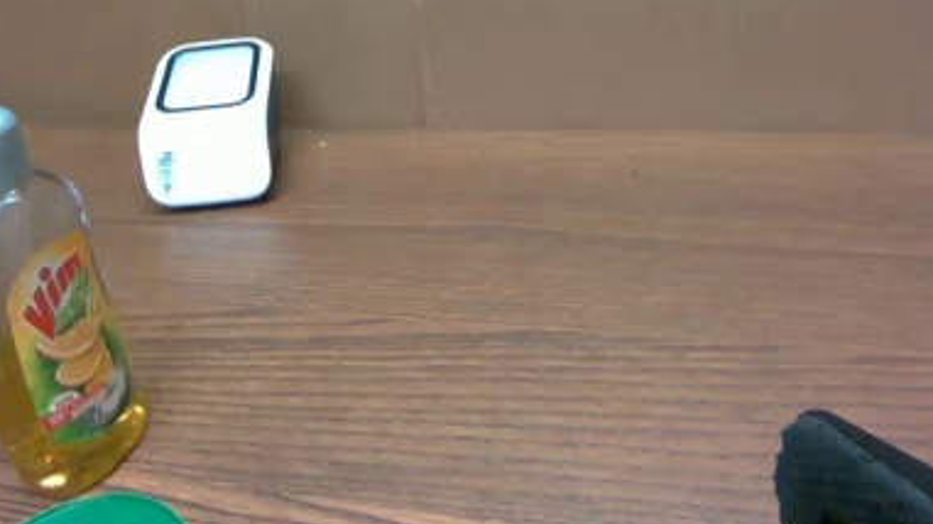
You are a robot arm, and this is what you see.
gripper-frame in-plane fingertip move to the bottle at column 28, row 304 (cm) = left 14.3, down 10.6
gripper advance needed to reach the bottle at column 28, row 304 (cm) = 17.9
